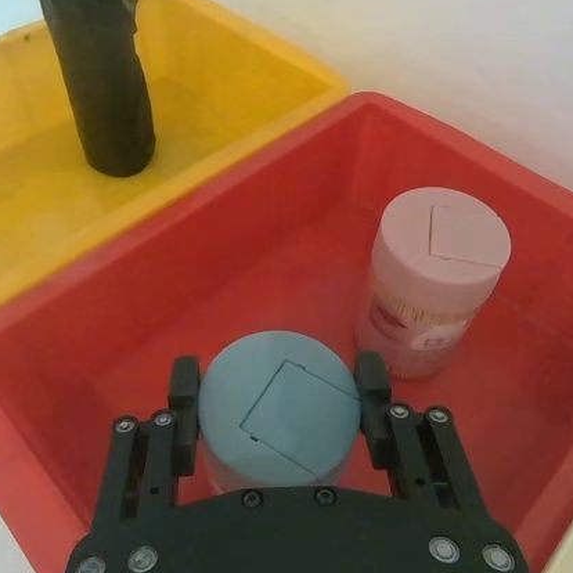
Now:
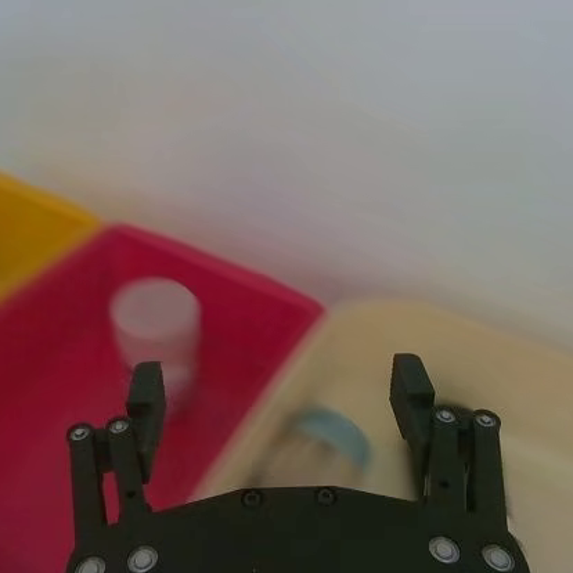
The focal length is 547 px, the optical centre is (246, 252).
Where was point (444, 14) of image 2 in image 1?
out of view
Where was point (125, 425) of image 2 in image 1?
on the gripper
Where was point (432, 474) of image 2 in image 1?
on the gripper
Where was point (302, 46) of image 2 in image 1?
out of view
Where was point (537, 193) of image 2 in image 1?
out of view
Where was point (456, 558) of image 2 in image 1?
on the gripper
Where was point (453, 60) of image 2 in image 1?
out of view
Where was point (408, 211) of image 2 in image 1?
out of view
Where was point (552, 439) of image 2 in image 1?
out of view
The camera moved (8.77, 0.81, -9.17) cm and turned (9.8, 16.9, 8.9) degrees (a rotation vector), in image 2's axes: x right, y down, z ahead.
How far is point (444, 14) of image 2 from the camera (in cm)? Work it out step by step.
Match in image 1: out of view, so can't triangulate
Depth by eye ≈ 24.5 cm
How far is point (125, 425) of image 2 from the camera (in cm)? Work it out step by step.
Match in image 1: it moves with the camera, so can't triangulate
Depth by eye ≈ 14.6 cm
